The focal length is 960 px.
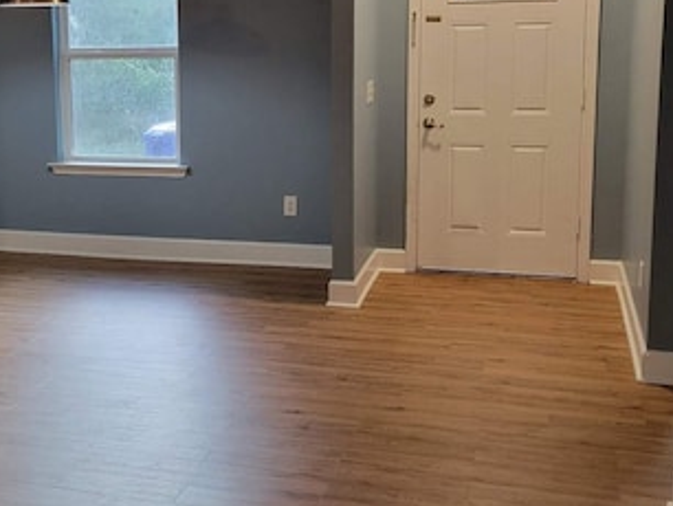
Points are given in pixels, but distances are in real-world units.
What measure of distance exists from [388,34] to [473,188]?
1020mm

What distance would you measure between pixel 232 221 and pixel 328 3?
4.80ft

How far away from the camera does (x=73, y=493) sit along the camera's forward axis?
3085mm

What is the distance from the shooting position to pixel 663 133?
4.07 metres

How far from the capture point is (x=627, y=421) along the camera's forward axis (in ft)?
12.5

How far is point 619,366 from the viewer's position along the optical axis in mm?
4377

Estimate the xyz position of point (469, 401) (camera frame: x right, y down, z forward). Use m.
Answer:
(0.51, 0.58, 3.95)

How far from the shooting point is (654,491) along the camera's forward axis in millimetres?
3260

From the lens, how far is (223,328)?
4.75 m

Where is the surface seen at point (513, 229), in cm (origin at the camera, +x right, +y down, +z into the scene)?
(100, -14, 574)

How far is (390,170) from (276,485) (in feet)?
9.51

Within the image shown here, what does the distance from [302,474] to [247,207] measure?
114 inches

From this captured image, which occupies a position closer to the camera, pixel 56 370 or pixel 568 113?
pixel 56 370

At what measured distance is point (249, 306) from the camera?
5.12 m

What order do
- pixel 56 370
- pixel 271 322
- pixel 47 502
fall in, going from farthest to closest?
pixel 271 322 > pixel 56 370 > pixel 47 502

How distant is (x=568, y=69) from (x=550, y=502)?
2990 millimetres

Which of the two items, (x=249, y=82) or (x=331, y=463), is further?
(x=249, y=82)

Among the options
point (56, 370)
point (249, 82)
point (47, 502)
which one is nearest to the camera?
point (47, 502)

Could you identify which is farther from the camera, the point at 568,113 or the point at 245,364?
the point at 568,113

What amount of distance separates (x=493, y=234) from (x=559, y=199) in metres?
0.42

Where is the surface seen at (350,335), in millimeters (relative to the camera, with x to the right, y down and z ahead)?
(60, 390, 4704)

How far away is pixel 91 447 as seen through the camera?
3.41 metres

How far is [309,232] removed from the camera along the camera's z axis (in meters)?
5.91
